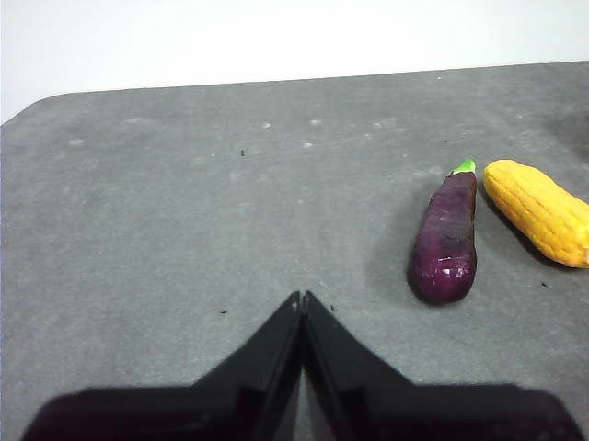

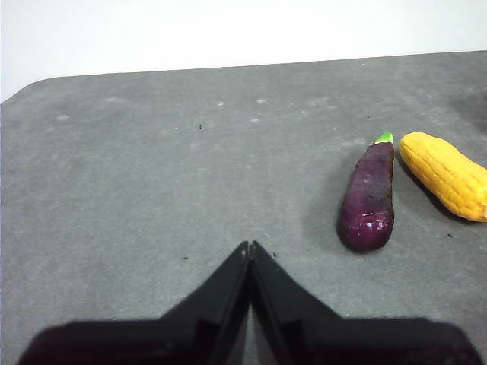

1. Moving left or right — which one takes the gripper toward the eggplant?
right
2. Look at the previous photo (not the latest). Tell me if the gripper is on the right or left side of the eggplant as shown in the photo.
left
